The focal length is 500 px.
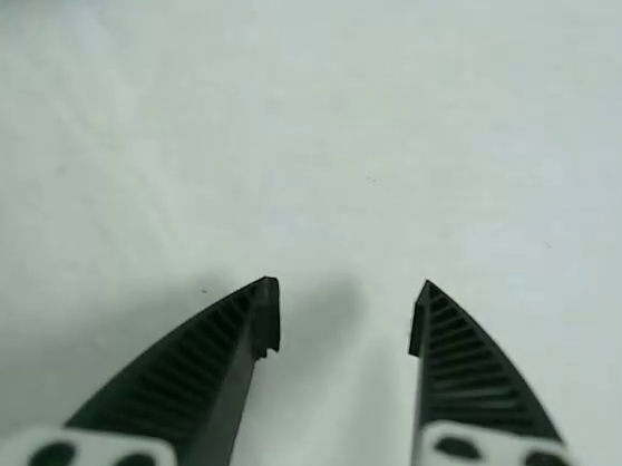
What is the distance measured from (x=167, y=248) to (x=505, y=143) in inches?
4.08

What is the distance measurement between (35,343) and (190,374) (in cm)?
6.2

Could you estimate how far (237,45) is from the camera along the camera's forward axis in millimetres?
146

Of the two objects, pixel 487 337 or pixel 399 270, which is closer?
pixel 487 337

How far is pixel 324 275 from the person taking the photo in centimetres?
14.2

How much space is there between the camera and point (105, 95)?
14.1 cm

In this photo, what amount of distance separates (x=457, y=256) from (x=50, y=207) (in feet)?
0.375

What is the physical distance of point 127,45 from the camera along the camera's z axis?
0.143m

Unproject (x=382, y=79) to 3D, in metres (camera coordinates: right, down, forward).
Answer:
(0.022, -0.046, 0.150)

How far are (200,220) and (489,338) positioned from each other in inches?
3.17

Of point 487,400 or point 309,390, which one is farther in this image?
point 309,390

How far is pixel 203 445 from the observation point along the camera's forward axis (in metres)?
0.083

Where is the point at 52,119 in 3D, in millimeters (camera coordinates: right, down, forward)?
(-71, -31, 138)

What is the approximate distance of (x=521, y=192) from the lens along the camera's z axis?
0.151 metres

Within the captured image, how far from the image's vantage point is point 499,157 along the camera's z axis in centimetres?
15.1

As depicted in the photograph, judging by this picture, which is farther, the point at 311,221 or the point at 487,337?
the point at 311,221

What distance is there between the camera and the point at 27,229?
0.135 m

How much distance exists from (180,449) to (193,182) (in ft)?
0.263

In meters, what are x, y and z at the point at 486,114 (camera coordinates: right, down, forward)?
(0.053, -0.036, 0.152)

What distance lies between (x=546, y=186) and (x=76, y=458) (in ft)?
0.456

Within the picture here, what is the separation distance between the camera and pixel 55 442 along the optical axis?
74 millimetres
